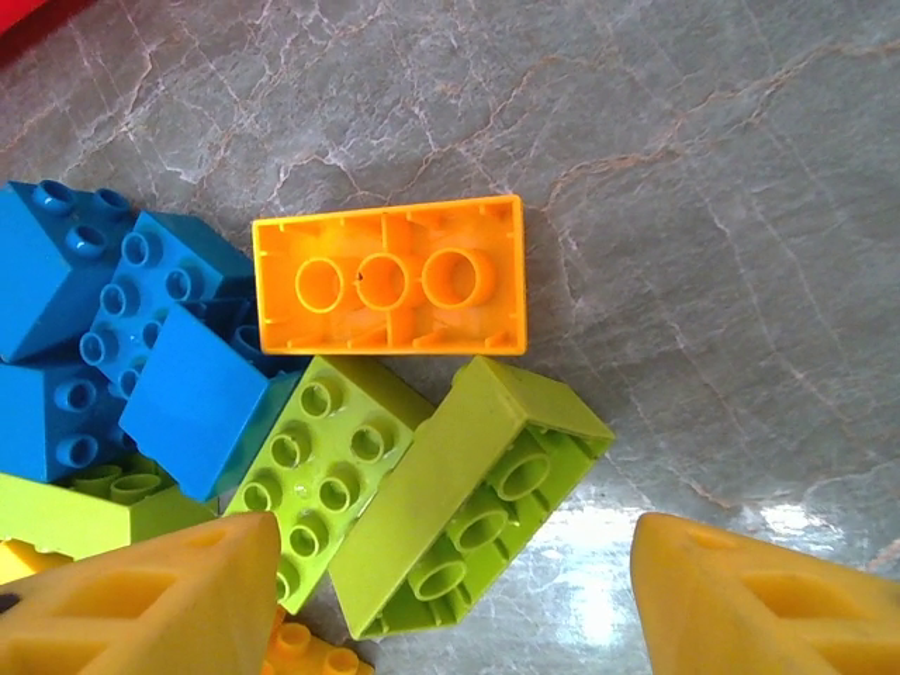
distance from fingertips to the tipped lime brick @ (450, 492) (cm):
1.4
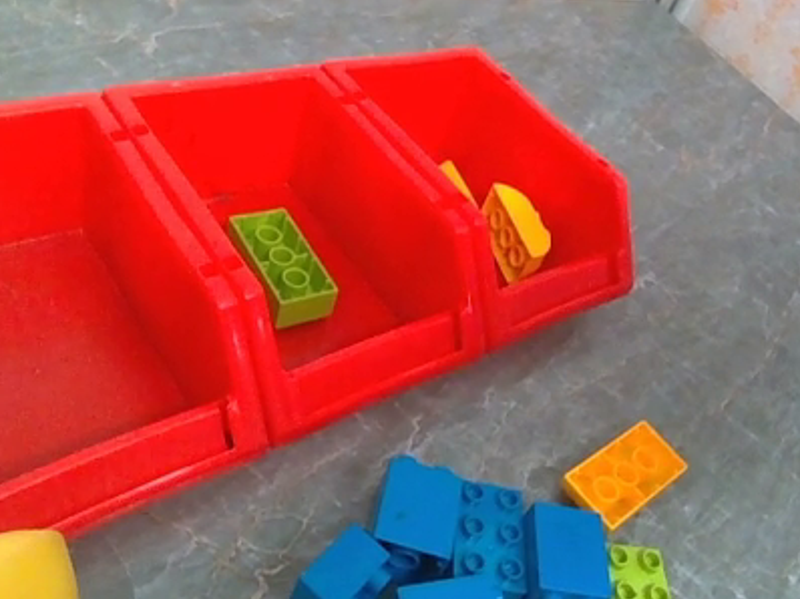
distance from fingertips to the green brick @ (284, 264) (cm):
31.5
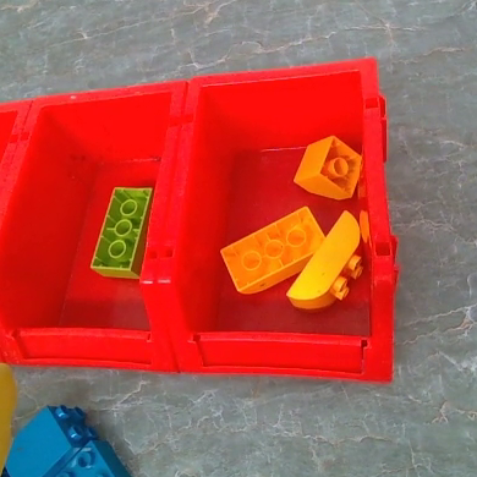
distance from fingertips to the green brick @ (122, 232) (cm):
27.3
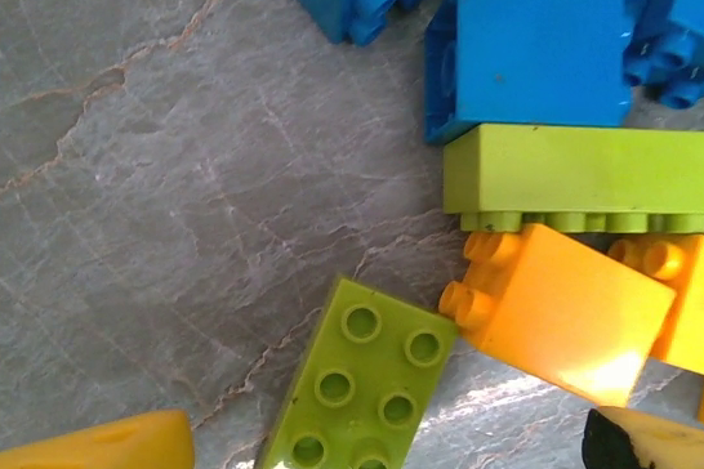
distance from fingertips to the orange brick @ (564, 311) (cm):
5.1
